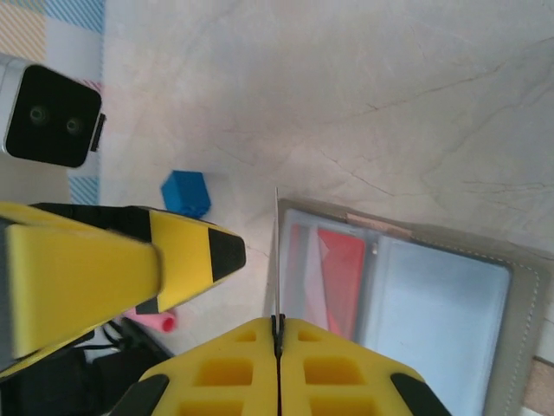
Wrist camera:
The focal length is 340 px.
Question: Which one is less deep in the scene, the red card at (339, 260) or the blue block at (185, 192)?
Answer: The red card.

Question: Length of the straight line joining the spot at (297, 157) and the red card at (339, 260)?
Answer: 8.0 cm.

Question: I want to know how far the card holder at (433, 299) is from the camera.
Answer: 16.5 cm.

